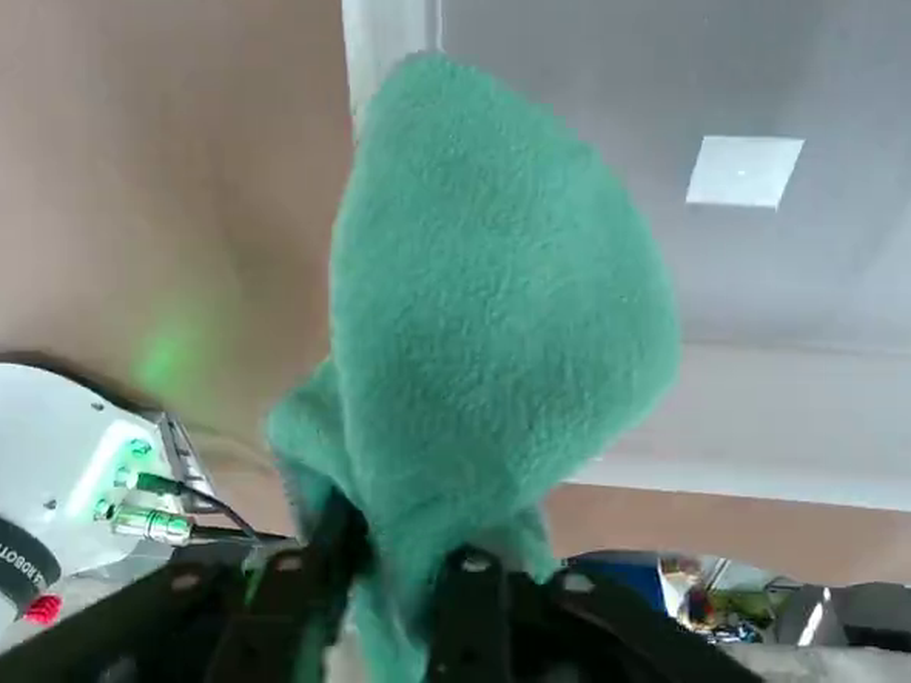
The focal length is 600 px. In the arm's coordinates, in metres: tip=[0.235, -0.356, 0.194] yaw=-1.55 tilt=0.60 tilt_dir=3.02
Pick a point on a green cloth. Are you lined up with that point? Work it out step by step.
Green cloth: at (503, 321)
Spot straight below the gripper: (401, 515)
Gap right in the picture ~ 0.023 m
Gap up in the picture ~ 0.052 m
Picture right, in the arm's axes = (cos(yaw), sin(yaw)) = (cos(-1.55), sin(-1.55)) = (0.021, -1.000)
Picture up, in the arm's axes = (-sin(yaw), cos(yaw)) = (1.000, 0.021)
Move = gap right * picture right + gap up * picture up = 0.023 * (0.021, -1.000) + 0.052 * (1.000, 0.021) = (0.052, -0.022) m
Target = tip + move = (0.235, -0.356) + (0.052, -0.022) = (0.287, -0.378) m
Length of the move = sqrt(0.052**2 + (-0.022)**2) = 0.056 m
Lined up (within 0.02 m)? 0.056 >= 0.02, so no
